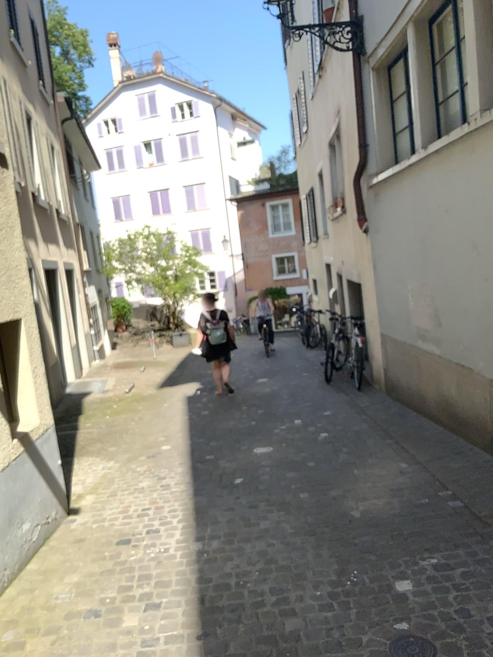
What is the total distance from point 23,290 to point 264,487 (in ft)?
7.52

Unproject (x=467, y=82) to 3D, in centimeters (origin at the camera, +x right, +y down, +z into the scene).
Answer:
(163, -181, 408)

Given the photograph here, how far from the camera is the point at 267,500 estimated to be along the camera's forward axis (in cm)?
397

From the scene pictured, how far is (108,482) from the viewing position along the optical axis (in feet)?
15.6

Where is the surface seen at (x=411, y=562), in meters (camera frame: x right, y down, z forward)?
(0.86, 1.24, 2.90)

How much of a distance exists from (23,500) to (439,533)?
99.1 inches

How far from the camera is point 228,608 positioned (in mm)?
2664

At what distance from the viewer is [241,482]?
443 cm

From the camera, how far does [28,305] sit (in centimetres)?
391

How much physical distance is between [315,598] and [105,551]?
1.42 metres

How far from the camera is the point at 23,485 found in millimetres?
3479

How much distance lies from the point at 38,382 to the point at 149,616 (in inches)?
81.2

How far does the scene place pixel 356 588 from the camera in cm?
272

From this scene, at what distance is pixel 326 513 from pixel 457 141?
116 inches

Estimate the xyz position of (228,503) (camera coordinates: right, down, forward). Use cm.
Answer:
(-14, 128, 400)

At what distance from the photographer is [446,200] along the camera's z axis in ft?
14.7

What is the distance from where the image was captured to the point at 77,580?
10.1 feet
